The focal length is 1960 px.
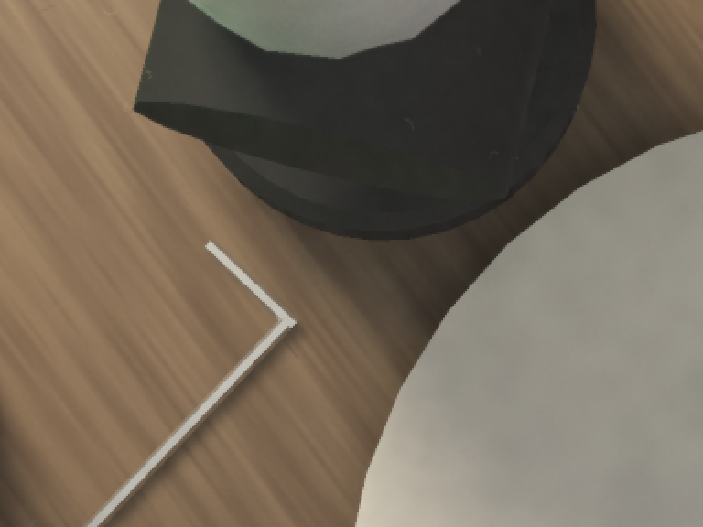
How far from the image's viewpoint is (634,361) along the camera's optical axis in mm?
496

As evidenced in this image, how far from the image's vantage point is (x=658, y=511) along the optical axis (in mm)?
497

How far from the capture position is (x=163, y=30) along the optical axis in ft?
1.312

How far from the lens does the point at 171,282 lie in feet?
1.682

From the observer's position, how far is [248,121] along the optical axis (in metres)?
0.391

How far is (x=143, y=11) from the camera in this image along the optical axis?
1.701 feet

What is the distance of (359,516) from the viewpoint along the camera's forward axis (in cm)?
48.5

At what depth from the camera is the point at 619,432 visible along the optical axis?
0.498m

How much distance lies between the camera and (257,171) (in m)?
0.478

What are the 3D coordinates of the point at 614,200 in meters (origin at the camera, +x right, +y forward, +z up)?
(0.066, 0.489, 0.016)
